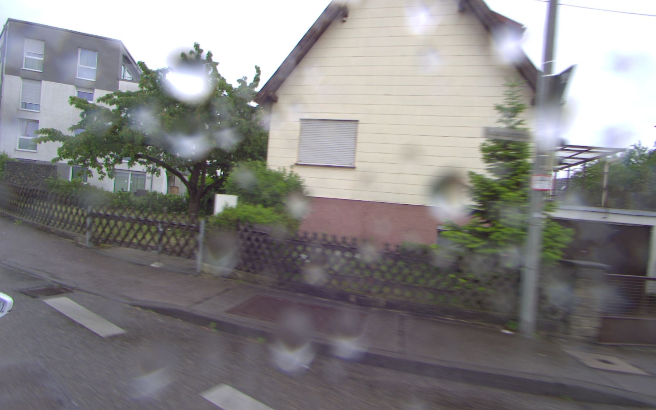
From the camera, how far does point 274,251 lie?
546cm

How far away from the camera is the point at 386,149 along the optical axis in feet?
30.2

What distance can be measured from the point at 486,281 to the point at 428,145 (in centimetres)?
494

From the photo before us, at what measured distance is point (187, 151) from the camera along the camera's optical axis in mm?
12393

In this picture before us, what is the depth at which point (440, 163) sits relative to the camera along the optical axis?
8.92 meters

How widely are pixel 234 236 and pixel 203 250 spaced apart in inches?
25.5

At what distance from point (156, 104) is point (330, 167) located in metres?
6.57

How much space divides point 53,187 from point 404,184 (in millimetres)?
17384

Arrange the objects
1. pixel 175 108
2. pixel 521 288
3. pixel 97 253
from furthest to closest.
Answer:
pixel 175 108 > pixel 97 253 > pixel 521 288

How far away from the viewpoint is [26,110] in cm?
2494

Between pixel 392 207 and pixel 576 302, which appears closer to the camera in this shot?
pixel 576 302

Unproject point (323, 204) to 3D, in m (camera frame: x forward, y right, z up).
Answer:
(9.63, -0.17, 0.26)

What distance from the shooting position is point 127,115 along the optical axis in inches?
426

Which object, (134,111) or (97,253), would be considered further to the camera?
(134,111)

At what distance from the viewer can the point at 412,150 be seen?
909 cm

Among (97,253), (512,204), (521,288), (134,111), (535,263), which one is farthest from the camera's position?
(134,111)

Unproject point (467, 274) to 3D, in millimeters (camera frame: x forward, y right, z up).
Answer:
(4913, 2009, -844)

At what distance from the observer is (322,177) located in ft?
31.6

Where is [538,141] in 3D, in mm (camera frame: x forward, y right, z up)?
(4531, 2815, 940)

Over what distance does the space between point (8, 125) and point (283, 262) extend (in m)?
30.3

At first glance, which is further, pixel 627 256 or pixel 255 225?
pixel 627 256

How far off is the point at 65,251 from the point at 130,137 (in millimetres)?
4170

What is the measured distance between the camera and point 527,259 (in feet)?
15.5
